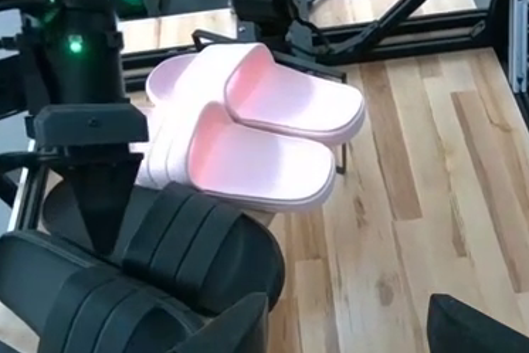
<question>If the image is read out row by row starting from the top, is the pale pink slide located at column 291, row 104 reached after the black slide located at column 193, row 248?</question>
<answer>no</answer>
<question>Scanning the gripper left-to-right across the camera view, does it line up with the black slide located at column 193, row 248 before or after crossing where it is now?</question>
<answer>before</answer>
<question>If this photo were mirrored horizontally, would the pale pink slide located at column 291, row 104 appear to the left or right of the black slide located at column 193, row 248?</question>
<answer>left</answer>
